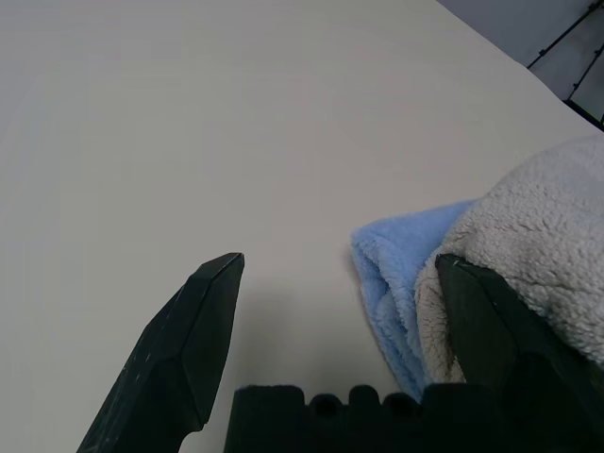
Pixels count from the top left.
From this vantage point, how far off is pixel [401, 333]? Looks like 0.184 m.
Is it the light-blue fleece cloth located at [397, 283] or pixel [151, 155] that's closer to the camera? I'd say the light-blue fleece cloth located at [397, 283].
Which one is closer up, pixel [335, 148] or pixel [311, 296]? Pixel [311, 296] sits closer.
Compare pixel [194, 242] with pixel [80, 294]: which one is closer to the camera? It's pixel [80, 294].
